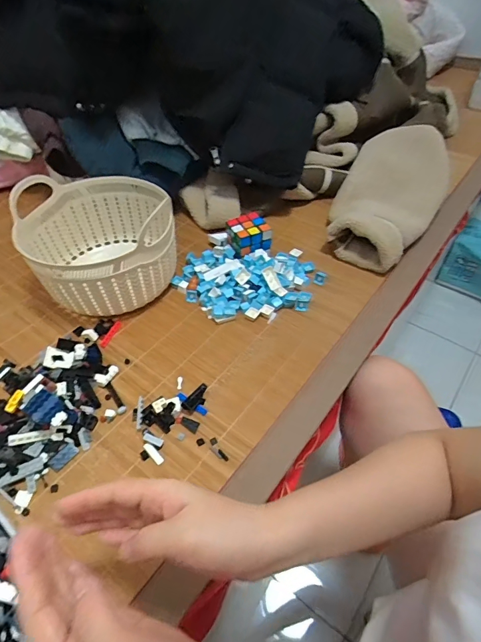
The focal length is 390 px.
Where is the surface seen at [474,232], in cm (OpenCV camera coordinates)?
(75.2, -28.2, 123.8)

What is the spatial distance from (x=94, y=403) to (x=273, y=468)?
243 millimetres

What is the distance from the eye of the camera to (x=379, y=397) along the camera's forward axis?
51.7 centimetres

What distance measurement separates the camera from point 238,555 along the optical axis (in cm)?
25.2

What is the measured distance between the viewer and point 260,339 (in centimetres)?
58.2

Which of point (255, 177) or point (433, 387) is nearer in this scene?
point (255, 177)

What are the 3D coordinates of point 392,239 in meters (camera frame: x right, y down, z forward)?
(0.257, -0.137, 0.655)

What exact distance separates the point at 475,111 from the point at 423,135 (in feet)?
1.441

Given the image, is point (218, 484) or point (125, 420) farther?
point (125, 420)

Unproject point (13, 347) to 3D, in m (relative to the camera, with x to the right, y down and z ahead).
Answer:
(-0.333, 0.040, 0.581)

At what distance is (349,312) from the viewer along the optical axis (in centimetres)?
61.3

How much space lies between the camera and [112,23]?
0.588 metres

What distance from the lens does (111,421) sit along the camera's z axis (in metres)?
0.498

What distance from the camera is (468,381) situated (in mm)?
1166

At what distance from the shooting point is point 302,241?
29.31 inches

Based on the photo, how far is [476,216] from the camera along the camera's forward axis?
127.9 cm

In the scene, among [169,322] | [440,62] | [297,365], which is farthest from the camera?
[440,62]

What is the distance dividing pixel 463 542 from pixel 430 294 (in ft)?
3.738

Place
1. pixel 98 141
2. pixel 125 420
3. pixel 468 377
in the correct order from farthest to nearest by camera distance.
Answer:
pixel 468 377 → pixel 98 141 → pixel 125 420

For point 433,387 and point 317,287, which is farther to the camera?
point 433,387

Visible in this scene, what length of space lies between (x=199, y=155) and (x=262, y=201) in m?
0.148

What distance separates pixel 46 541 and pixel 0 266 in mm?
589

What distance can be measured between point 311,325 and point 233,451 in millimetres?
233
